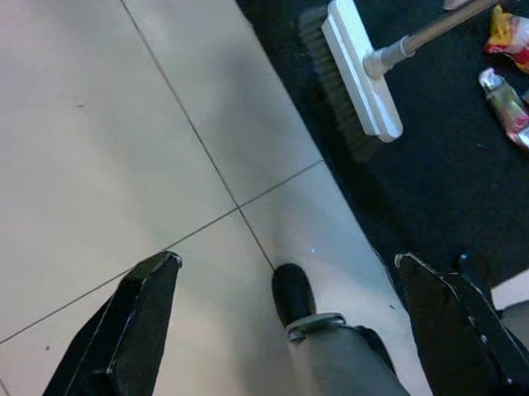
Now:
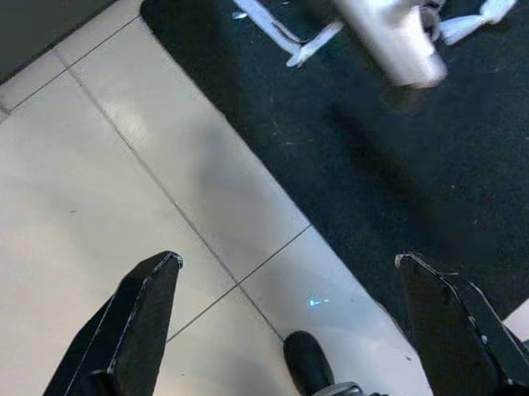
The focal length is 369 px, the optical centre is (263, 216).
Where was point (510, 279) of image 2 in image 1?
[510, 248]
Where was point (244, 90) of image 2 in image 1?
[277, 2]
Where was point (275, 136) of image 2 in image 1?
[303, 60]
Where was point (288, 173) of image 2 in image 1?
[309, 101]
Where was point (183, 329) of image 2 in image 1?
[180, 241]
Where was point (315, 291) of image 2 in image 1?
[315, 227]
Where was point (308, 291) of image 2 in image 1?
[308, 226]
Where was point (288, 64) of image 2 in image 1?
out of view
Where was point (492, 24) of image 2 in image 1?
out of view
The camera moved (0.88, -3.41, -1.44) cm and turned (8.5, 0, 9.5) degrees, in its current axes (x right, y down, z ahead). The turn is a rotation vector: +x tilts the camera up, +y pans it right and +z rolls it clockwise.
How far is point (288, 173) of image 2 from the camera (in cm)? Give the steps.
Match in image 1: (309, 101)
Lens distortion: small
Corrected for the turn = (309, 101) rotated by (-8.5, 0, -9.5) degrees = (293, 153)
Disparity in y = 153 - 173 = -20 px
Pixels from centre = 153 - 216 = -63 px
Depth = (focal length * move down - pixels from centre * move ahead) / disparity = (369 * (-3.41) - (-63) * (-1.44)) / (-20) = (-1258.29 - 90.72) / (-20) = -1349.01 / (-20) = 67.5 cm
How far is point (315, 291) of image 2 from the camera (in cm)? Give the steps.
Match in image 1: (315, 227)
Lens distortion: small
Corrected for the turn = (315, 227) rotated by (-8.5, 0, -9.5) degrees = (321, 273)
Disparity in y = 273 - 291 = -18 px
Pixels from centre = 273 - 216 = 57 px
Depth = (focal length * move down - pixels from centre * move ahead) / disparity = (369 * (-3.41) - 57 * (-1.44)) / (-18) = (-1258.29 - (-82.08)) / (-18) = -1176.21 / (-18) = 65.3 cm
